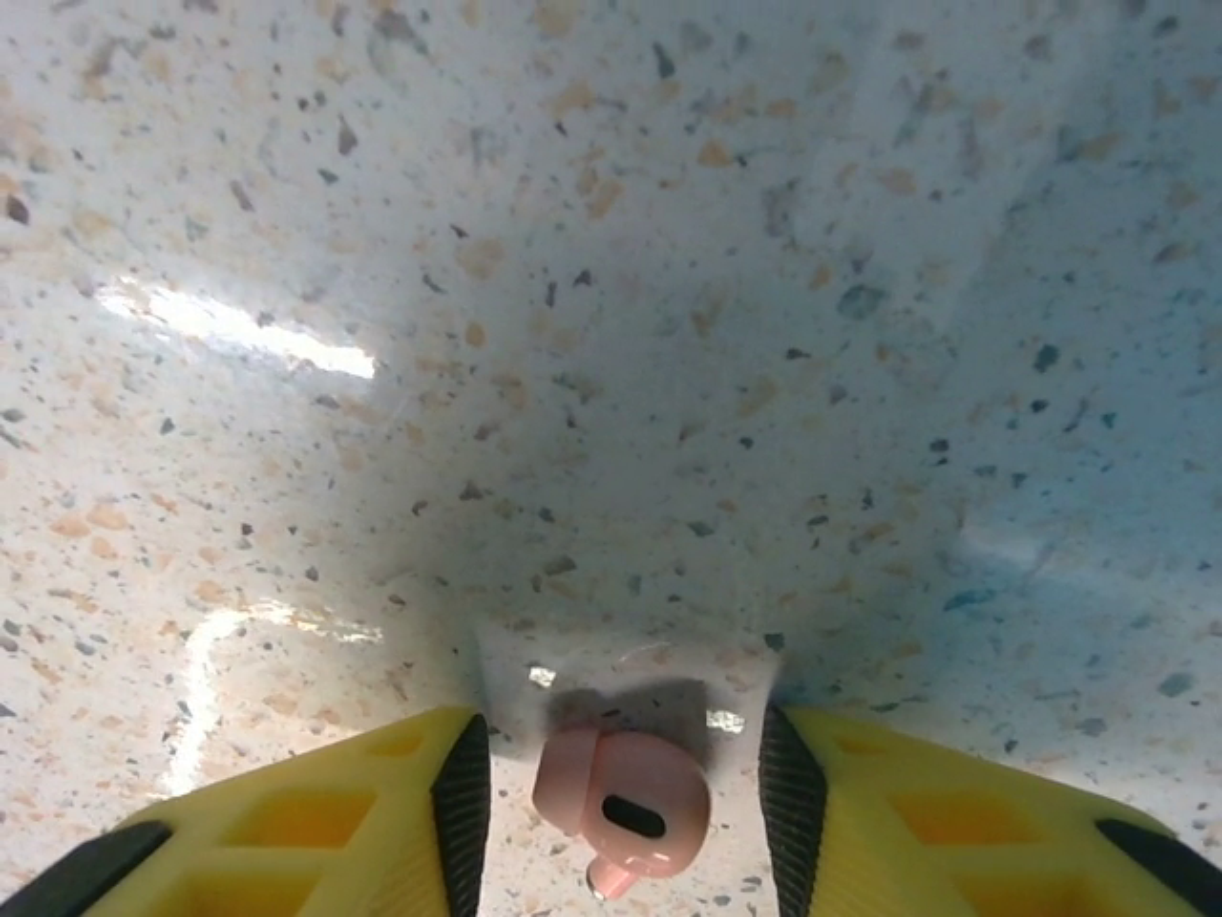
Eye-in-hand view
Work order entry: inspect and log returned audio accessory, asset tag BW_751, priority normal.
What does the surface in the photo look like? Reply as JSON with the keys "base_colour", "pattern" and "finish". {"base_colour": "whitish grey", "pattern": "speckled", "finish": "glossy"}
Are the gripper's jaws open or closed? The jaws are open.
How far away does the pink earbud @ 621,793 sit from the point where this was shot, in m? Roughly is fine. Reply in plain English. 0.08 metres.
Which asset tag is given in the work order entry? BW_751
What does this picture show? A small pink earbud lies on a shiny speckled surface between the two yellow, black-tipped fingers of a gripper.
